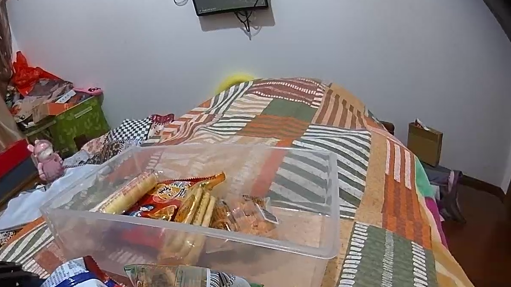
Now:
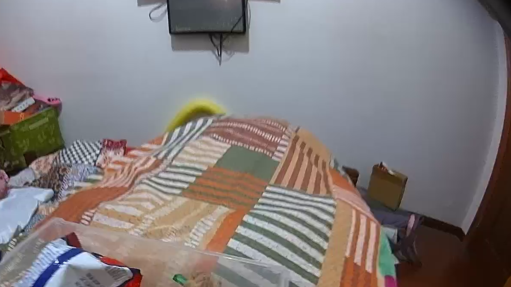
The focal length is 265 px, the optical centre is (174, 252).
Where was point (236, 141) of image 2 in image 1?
[277, 95]
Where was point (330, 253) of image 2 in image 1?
[371, 169]
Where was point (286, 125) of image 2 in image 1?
[320, 82]
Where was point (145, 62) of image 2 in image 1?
[178, 44]
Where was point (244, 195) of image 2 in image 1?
[291, 131]
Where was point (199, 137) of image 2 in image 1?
[243, 95]
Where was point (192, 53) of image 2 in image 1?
[221, 31]
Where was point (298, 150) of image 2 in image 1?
[333, 100]
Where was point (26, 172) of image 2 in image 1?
[79, 153]
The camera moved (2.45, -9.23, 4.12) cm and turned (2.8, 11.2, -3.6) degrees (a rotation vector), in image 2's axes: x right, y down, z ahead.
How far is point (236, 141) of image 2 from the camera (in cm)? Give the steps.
In image 1: (277, 95)
Lens distortion: too large to triangulate
Depth by eye: about 52.9 cm
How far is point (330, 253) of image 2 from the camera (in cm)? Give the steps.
In image 1: (371, 169)
Lens distortion: too large to triangulate
Depth by eye: about 31.6 cm
